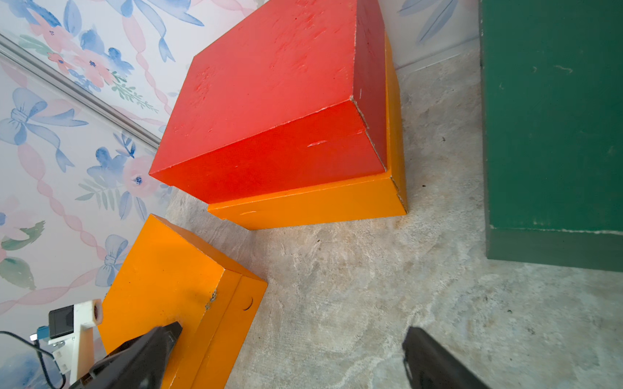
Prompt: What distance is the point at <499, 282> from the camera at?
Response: 0.304 meters

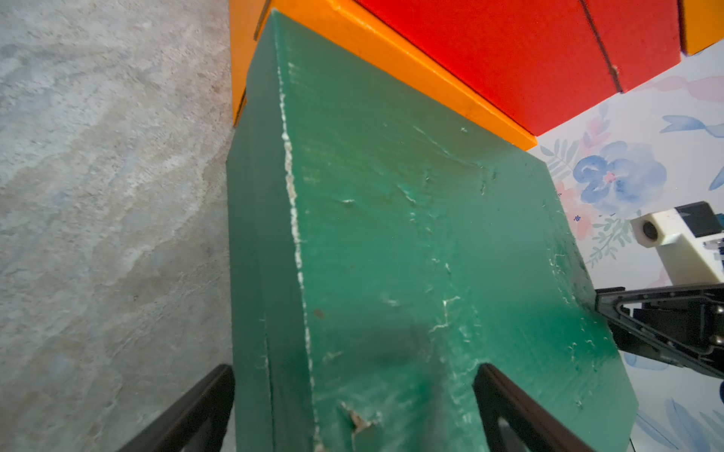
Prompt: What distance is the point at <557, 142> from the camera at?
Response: 0.648 meters

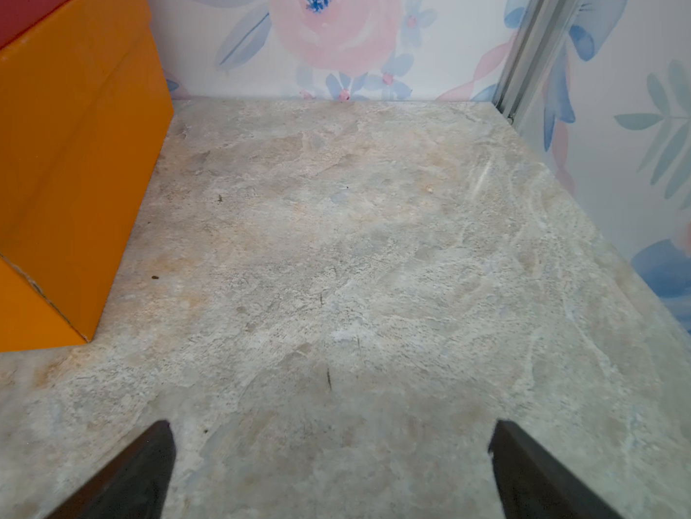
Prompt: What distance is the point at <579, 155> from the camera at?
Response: 0.348 meters

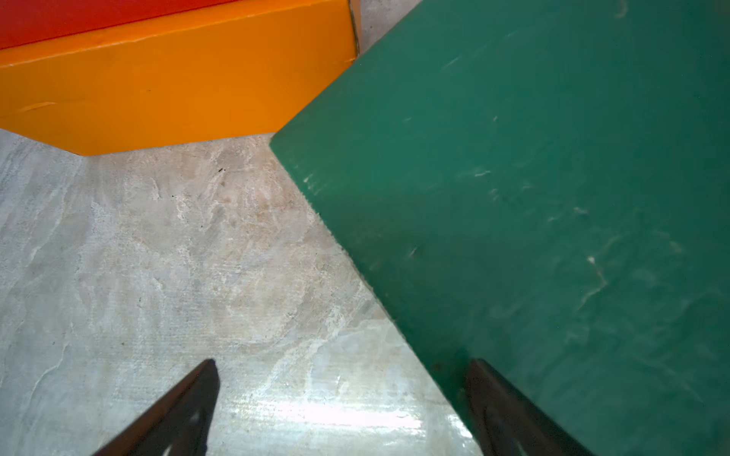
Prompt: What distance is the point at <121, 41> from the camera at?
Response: 0.148 meters

